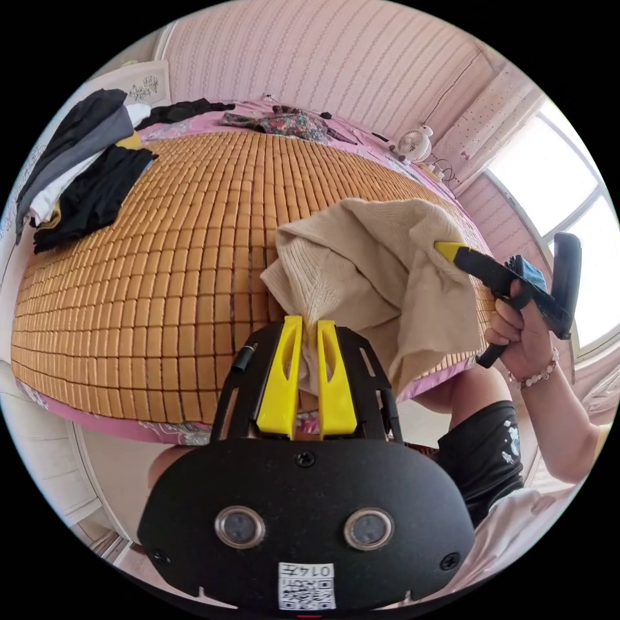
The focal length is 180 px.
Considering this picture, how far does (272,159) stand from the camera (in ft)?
1.50

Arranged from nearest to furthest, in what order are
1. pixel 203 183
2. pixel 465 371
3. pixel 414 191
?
pixel 203 183 < pixel 465 371 < pixel 414 191

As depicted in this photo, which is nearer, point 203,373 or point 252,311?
point 203,373

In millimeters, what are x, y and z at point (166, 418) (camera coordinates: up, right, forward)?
(-150, -213, 186)

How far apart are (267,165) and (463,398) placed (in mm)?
944

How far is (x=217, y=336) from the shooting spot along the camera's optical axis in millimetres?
249

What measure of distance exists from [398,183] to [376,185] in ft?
0.78

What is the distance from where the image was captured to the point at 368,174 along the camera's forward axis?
0.62 m

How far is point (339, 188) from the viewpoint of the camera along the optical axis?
49.3 centimetres

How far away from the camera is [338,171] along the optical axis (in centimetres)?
54.3

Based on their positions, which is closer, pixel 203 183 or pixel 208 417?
pixel 208 417

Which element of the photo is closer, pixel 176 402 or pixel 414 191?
pixel 176 402

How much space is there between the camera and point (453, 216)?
2.786 ft

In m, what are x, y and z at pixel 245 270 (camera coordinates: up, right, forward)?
(0.079, -0.118, 0.298)

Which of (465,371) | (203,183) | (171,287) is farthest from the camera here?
(465,371)

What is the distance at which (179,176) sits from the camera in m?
0.33

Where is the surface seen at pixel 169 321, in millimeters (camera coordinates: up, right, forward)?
(-10, -224, 232)

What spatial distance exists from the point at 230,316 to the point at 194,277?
9.8 cm

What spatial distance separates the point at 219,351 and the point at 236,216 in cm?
28.0

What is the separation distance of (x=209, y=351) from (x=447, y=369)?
52.6 cm

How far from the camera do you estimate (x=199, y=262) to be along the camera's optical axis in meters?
0.28

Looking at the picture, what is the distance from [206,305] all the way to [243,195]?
0.29 m

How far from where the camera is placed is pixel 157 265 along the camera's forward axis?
0.25 metres
